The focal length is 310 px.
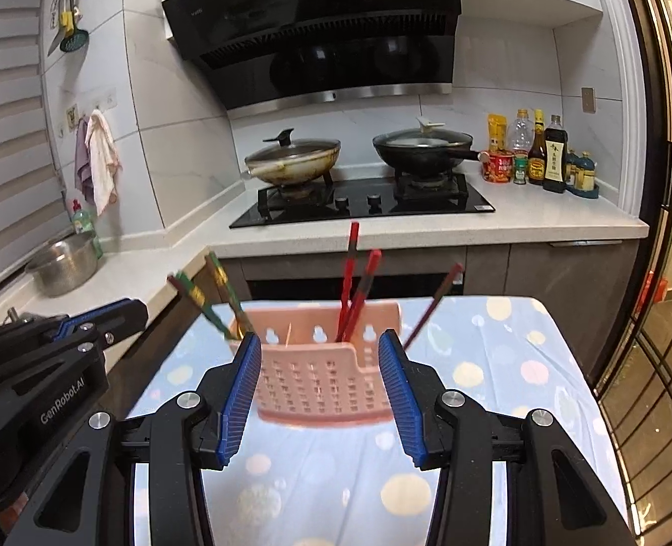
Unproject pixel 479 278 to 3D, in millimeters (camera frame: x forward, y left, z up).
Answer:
(760, -377, -17)

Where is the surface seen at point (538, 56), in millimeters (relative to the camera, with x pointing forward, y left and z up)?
(854, -862, 880)

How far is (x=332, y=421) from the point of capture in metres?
0.36

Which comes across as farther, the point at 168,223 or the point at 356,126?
the point at 356,126

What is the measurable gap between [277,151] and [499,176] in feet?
2.57

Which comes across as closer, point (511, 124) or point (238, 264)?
point (238, 264)

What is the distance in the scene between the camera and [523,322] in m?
0.47

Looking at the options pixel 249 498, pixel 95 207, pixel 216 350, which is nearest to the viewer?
pixel 249 498

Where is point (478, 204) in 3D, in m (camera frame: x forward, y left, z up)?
(0.794, -0.400, 0.186)

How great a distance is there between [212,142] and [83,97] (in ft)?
1.79

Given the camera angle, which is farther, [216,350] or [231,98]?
[231,98]

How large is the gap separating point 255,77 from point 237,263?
70.9 centimetres

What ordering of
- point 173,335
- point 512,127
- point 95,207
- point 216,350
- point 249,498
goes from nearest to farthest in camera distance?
point 249,498 → point 216,350 → point 173,335 → point 95,207 → point 512,127

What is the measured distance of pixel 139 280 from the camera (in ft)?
2.17

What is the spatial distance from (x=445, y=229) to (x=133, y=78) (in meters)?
0.93

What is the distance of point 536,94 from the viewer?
0.94 m

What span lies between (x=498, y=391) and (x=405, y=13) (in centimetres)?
94.4

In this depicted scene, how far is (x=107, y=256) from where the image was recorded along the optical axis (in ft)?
2.80

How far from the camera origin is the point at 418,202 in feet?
2.86

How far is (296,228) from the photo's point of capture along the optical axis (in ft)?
2.68

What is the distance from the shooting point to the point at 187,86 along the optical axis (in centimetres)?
85.5

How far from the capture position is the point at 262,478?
301 millimetres

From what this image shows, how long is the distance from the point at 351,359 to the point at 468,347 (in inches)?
9.73
